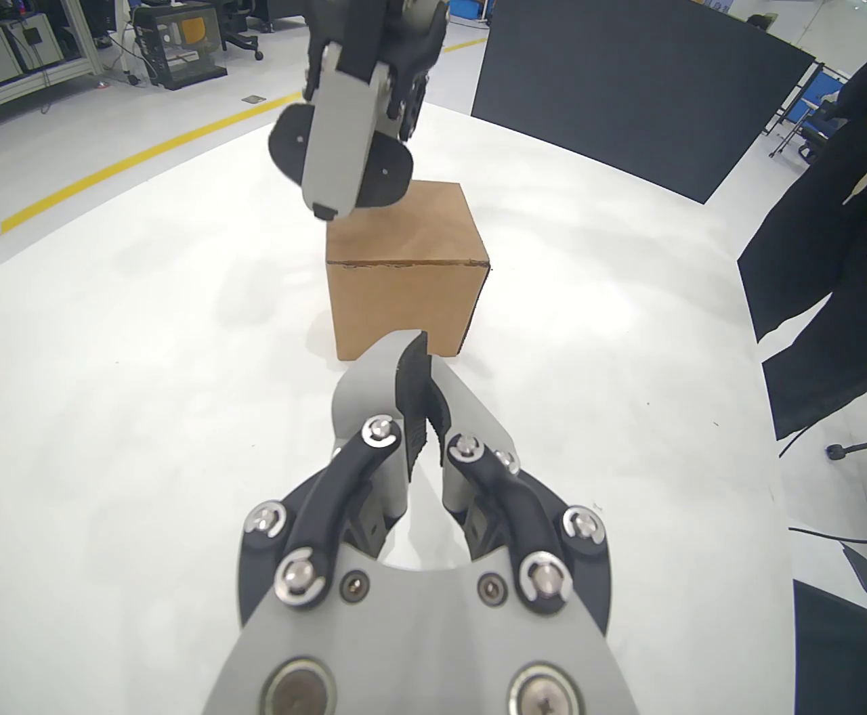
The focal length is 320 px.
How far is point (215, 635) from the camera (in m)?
0.13
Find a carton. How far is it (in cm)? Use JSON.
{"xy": [406, 271], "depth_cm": 16.0}
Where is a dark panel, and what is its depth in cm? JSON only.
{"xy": [630, 89], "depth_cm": 76.3}
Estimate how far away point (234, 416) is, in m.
0.18
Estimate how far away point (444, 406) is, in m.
0.10
